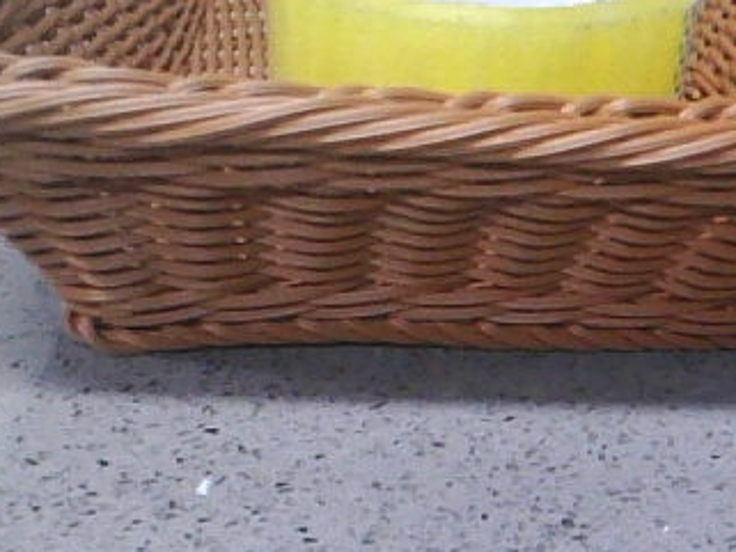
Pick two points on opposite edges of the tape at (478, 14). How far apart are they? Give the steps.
True size ≈ 10.3 cm
Edge pixels: (265, 9), (694, 20)
Size in the image = √((694 − 265)² + (20 − 9)²) = 429 px
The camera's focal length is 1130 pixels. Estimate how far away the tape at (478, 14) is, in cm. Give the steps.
Depth = focal length × true size / size in the image = 1130 × 10.3 / 429 = 27.1 cm
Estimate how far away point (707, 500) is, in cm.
22.1
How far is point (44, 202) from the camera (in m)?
0.212
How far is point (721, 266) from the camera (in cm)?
23.4
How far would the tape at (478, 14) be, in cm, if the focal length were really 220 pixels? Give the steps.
Depth = focal length × true size / size in the image = 220 × 10.3 / 429 = 5.3 cm
